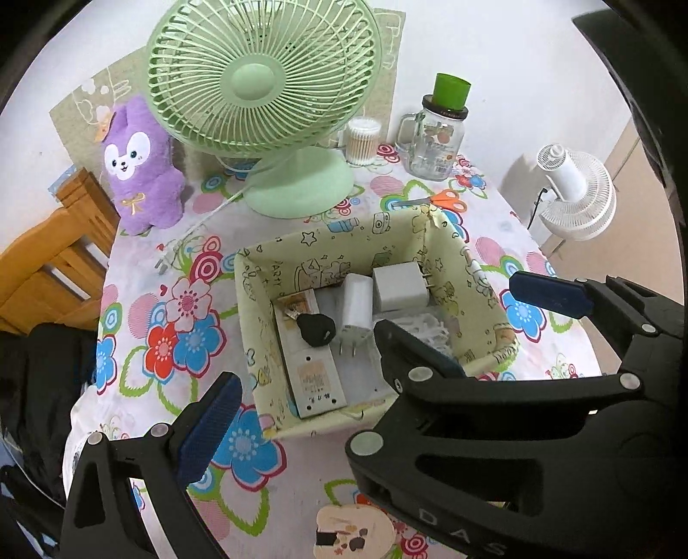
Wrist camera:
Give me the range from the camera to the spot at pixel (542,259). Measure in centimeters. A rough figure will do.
34 centimeters or so.
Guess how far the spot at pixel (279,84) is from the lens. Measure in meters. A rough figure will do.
Looks like 0.15 meters.
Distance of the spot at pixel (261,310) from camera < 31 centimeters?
Yes
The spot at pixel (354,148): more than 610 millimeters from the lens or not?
No
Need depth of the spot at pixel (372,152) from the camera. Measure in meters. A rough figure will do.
Approximately 0.39 meters.
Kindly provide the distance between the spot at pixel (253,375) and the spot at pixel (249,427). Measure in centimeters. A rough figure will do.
That's roughly 11 centimeters.
